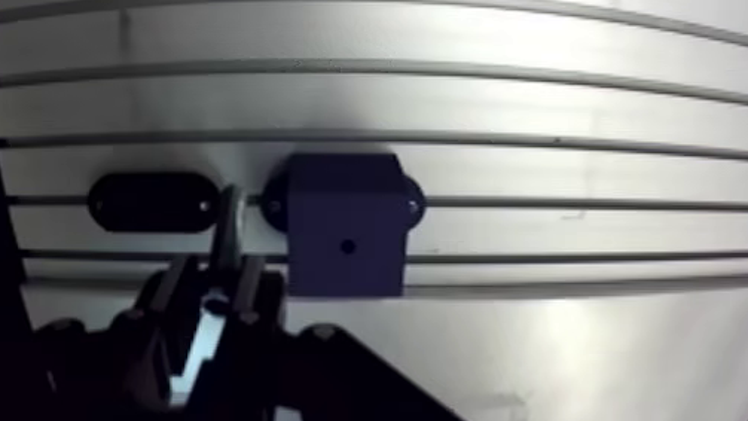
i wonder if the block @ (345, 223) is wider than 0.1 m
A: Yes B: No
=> B: No
